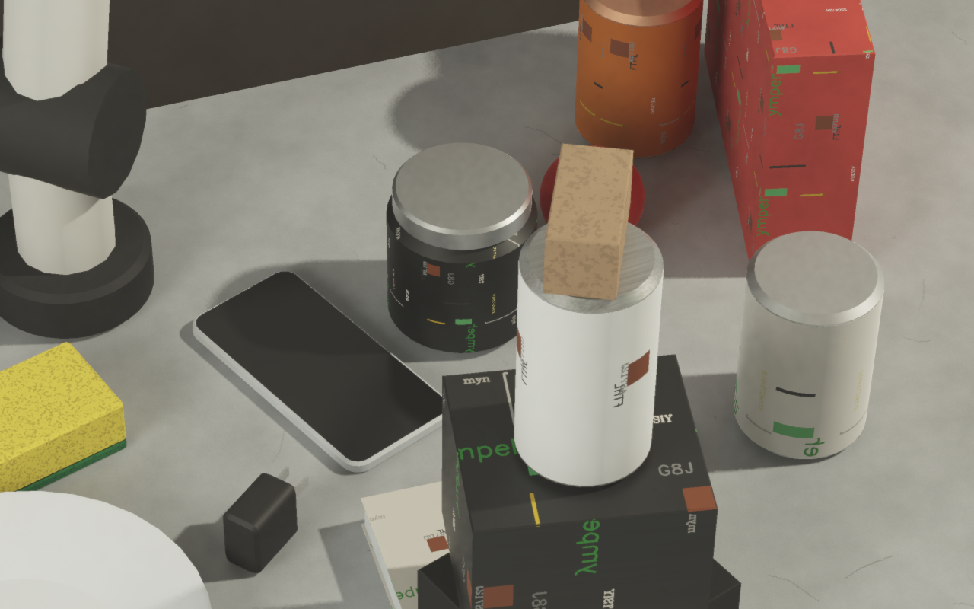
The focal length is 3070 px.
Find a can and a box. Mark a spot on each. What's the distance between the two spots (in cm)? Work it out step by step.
Can: pixel (807, 344), depth ≈ 162.9 cm
Box: pixel (587, 221), depth ≈ 136.2 cm
Offset across the image ≈ 13.8 cm
Depth offset = 162.9 − 136.2 = 26.7 cm
Total distance = √(offset across the image² + depth offset²) = √(13.8² + 26.7²) = 30.1 cm
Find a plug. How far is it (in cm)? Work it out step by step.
Pixel: (262, 521)
Opposite edges: (227, 559), (292, 486)
Size in pixels = √((292 − 227)² + (559 − 486)²) = 98 px
True size ≈ 5.2 cm
Distance = focal length × true size ÷ size in pixels = 3070 × 5.2 ÷ 98 = 162.9 cm
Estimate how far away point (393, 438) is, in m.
1.69
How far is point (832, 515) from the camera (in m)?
1.66
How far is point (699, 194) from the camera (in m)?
1.85
